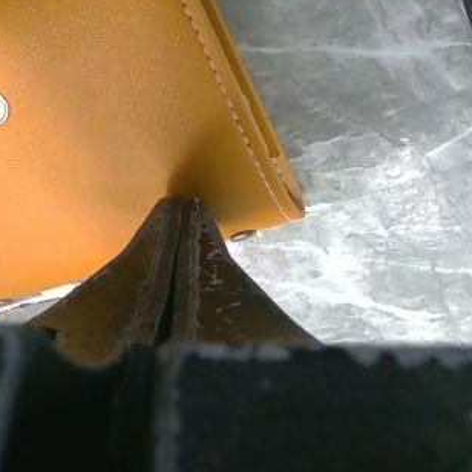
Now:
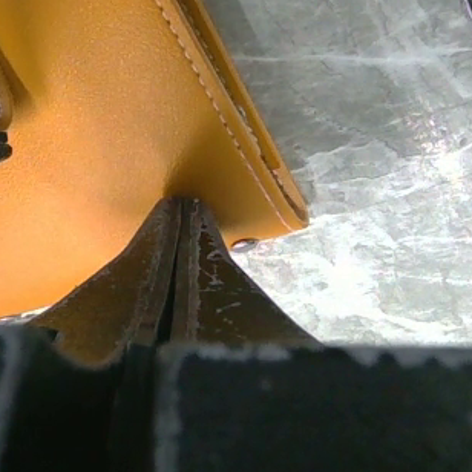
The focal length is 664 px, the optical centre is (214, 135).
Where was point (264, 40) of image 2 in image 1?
[267, 32]
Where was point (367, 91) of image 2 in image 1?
[364, 82]
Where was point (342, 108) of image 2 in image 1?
[340, 98]
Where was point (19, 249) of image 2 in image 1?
[21, 232]
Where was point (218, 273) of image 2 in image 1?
on the gripper
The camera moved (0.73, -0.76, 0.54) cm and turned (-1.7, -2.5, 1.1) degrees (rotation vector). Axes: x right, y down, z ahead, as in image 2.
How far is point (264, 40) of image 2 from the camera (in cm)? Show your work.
In image 1: (267, 32)
Lens distortion: small
With the camera's turn undone = (267, 32) rotated by (1.7, 2.5, -1.1) degrees = (294, 10)
Shift in x = 294 − 264 = 30 px
Pixels from centre = 294 − 214 = 80 px
Depth = (focal length × move right − pixels from centre × move ahead) ÷ shift = (664 × 0.73 − 80 × 0.54) ÷ 30 = (484.72 − 43.2) ÷ 30 = 441.52 ÷ 30 = 14.7 cm
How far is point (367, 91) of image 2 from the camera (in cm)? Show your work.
In image 1: (364, 82)
Lens distortion: small
With the camera's turn undone = (364, 82) rotated by (1.7, 2.5, -1.1) degrees = (394, 58)
Shift in y = 58 − 91 = -33 px
Pixels from centre = 58 − 135 = -77 px
Depth = (focal length × move down − pixels from centre × move ahead) ÷ shift = (664 × (-0.76) − (-77) × 0.54) ÷ (-33) = (-504.64 − (-41.58)) ÷ (-33) = -463.06 ÷ (-33) = 14.0 cm
